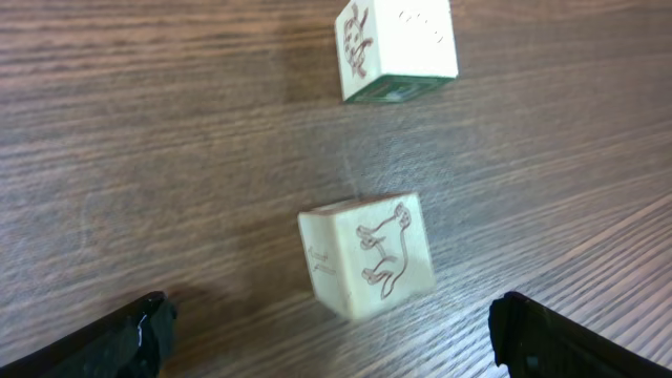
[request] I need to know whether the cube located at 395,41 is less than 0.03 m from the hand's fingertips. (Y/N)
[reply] N.
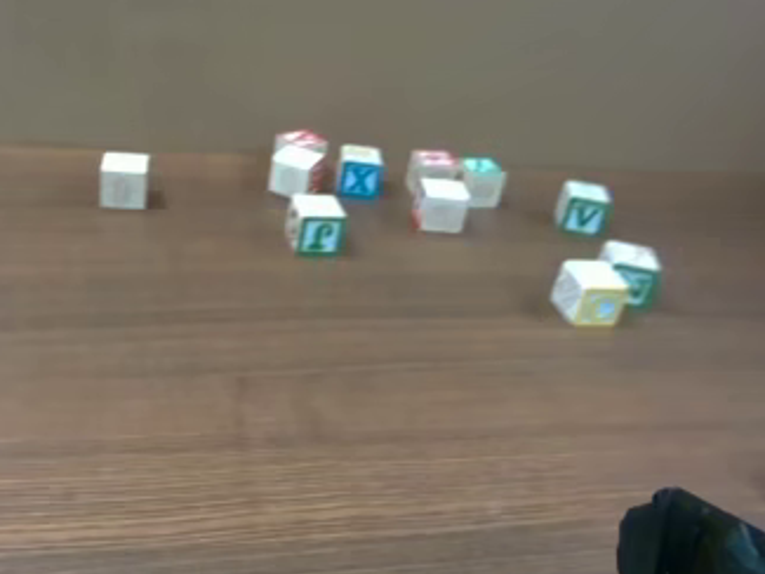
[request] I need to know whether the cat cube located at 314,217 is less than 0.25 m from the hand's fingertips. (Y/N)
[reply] N.
